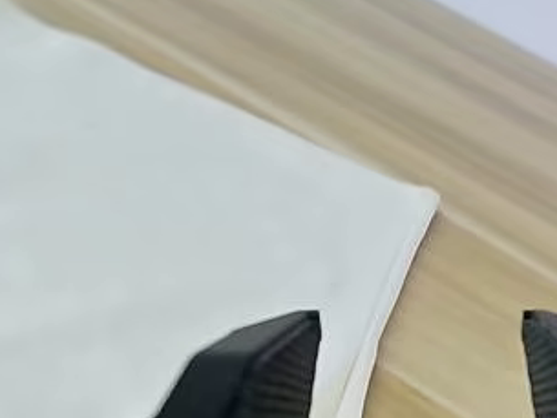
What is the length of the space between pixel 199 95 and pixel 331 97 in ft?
0.27

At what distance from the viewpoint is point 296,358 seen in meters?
0.08

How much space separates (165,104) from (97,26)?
0.259ft

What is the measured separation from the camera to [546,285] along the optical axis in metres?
0.26

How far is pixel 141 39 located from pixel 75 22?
0.04 meters

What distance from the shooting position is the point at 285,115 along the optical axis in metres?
0.33

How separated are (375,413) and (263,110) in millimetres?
193

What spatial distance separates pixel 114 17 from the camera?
36.6 cm

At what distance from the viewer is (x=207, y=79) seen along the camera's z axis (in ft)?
1.11

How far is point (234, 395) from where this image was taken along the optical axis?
6.6 centimetres

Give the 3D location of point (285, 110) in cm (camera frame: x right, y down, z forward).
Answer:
(0.5, -5.5, 33.1)

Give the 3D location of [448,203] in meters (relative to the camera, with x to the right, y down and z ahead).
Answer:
(0.092, -0.004, 0.294)

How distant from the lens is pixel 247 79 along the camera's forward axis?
34.8 cm

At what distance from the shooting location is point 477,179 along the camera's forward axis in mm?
323

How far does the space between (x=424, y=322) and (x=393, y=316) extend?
14mm

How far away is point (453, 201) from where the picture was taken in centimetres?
29.7

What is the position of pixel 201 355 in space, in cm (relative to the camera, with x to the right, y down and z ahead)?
(-1.0, 1.9, 7.4)
